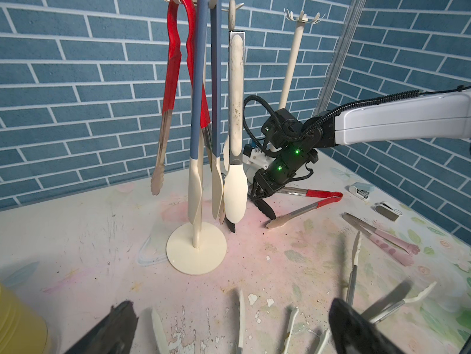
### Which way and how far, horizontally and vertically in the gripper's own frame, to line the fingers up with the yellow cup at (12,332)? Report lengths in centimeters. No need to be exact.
25 centimeters left, then 15 centimeters down

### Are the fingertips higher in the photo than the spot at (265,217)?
No

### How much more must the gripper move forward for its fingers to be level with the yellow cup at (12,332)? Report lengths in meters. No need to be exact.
Around 0.07 meters

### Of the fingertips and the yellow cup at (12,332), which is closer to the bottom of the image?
The yellow cup at (12,332)

